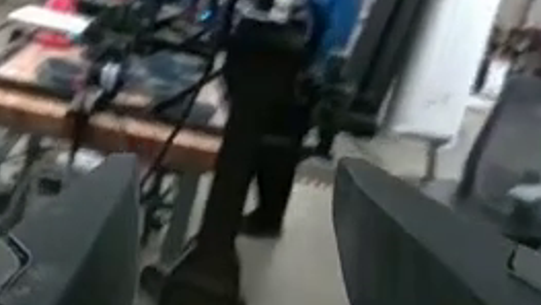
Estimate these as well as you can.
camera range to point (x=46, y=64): 1.9 m
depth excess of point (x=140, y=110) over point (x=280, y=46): 1.2 m
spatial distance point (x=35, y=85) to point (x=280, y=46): 1.3 m
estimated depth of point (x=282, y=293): 2.9 m
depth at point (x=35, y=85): 1.7 m
